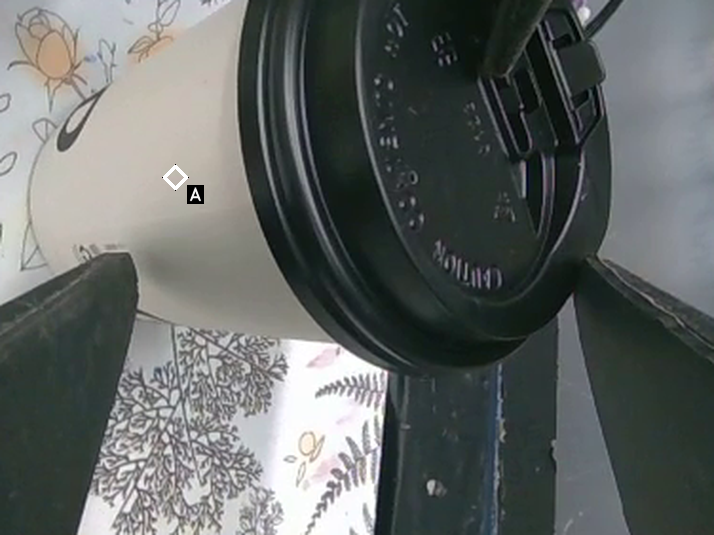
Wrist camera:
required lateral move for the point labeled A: left
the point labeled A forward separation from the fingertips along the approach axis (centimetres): 0.6
